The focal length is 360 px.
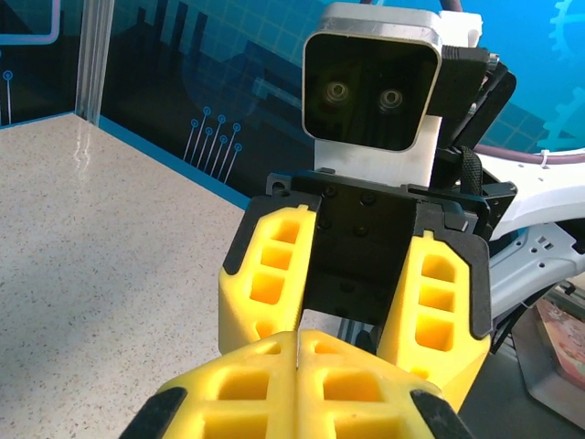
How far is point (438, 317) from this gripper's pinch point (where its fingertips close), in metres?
0.042

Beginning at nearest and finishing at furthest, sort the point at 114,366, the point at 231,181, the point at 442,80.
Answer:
1. the point at 442,80
2. the point at 114,366
3. the point at 231,181

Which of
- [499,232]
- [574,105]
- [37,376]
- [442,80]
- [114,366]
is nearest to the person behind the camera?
[442,80]

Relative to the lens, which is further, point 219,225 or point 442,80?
point 219,225

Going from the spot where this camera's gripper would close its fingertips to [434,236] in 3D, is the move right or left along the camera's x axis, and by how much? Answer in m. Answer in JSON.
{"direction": "right", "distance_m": 0.048}

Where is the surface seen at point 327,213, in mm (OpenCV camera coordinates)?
(15, -2, 153)

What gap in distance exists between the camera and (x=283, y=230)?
0.130m

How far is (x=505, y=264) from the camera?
15.75 inches

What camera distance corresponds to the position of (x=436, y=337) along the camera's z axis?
103 mm

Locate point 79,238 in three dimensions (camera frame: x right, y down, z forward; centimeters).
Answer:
(-31.7, 2.9, 52.7)

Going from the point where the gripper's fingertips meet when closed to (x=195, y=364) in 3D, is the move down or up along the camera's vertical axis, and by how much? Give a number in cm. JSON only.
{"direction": "down", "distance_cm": 14.8}

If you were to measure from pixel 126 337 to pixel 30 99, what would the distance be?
1.844 ft

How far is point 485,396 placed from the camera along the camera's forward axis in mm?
593

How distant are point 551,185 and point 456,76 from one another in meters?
0.233

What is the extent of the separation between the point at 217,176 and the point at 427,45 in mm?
756

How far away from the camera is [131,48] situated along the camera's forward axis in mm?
753

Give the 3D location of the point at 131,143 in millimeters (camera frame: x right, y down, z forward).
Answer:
(-368, -173, 808)

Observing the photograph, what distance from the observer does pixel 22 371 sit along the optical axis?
36.4 centimetres

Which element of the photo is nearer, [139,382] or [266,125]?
[139,382]

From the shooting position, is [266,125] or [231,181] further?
[231,181]

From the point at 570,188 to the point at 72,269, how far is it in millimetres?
571

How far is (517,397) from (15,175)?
93.5 cm

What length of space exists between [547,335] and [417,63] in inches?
29.26

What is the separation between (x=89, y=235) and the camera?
537 millimetres

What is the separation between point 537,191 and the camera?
283mm

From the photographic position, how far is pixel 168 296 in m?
0.510

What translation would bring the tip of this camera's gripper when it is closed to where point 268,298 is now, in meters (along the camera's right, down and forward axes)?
(-0.009, -0.009, 0.021)
